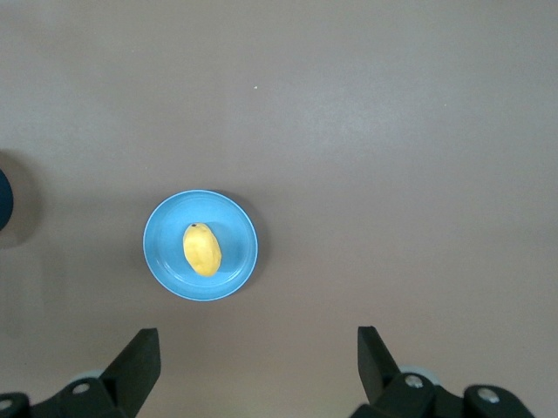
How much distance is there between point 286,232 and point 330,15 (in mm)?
360

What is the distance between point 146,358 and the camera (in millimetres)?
134

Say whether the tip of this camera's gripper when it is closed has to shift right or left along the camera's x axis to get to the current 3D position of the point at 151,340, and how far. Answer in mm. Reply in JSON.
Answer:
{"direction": "left", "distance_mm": 43}

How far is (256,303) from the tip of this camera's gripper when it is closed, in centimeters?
46.2

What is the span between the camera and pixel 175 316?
0.620 metres

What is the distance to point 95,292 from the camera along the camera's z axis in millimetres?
616

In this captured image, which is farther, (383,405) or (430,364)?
(430,364)

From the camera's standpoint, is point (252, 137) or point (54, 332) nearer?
point (252, 137)

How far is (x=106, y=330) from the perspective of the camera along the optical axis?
628 millimetres

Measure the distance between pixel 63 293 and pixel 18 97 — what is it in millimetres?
350

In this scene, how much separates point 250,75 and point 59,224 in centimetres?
42.6

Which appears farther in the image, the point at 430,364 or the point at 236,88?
the point at 430,364

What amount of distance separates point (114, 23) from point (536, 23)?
0.668 meters

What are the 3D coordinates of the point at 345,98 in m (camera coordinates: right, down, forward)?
(0.105, -0.182, 0.550)

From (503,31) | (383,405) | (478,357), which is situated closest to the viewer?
(383,405)

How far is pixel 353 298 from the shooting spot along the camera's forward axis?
60.6cm

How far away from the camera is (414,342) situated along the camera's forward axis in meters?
0.618

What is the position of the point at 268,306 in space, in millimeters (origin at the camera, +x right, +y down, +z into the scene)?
(-24, 175, 612)

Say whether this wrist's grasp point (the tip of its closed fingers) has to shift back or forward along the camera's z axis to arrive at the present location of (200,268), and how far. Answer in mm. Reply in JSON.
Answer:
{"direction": "forward", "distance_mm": 375}

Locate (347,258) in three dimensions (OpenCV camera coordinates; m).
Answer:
(0.116, 0.084, 0.594)

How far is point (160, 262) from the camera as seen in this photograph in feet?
1.948

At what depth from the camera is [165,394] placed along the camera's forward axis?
0.648m

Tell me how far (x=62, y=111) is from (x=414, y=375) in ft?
2.142

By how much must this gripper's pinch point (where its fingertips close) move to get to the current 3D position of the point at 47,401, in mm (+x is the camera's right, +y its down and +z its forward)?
(-63, 1, -58)

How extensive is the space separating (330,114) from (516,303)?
18.71 inches

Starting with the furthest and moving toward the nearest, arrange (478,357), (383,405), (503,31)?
(478,357)
(503,31)
(383,405)

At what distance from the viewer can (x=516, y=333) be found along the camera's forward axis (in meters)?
0.610
